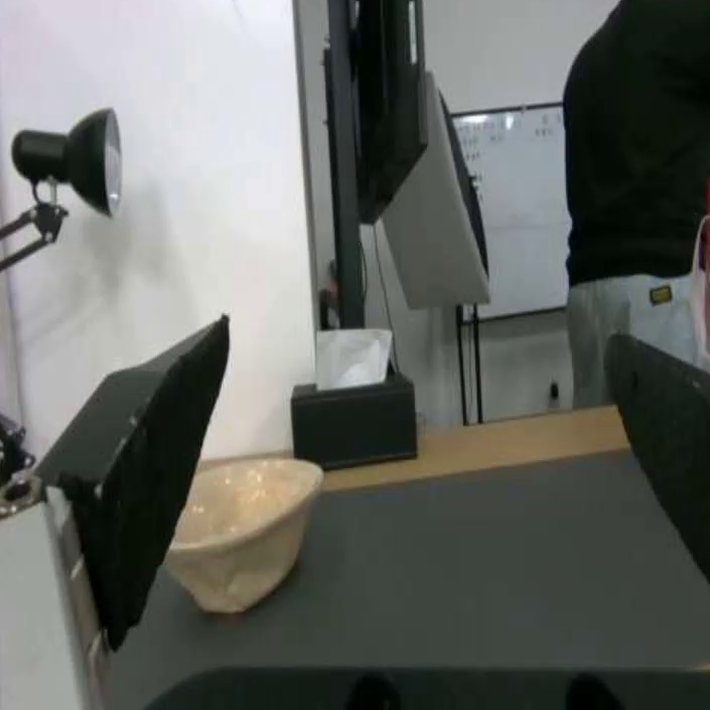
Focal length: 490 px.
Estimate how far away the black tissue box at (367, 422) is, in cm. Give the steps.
Real size ≈ 19.5 cm
Opposite edges: (293, 430), (415, 417)
Size in the image = sqrt((415 - 293)^2 + (430 - 417)^2) = 123 px
Depth = focal length * real size / size in the image = 490 * 19.5 / 123 = 77.7 cm
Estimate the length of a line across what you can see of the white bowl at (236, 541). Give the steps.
Real size ≈ 15.8 cm
Opposite edges: (212, 611), (265, 460)
Size in the image = sqrt((265 - 212)^2 + (611 - 460)^2) = 160 px
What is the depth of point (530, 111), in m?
2.98
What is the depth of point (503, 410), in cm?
326.2
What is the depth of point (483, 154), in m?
2.99
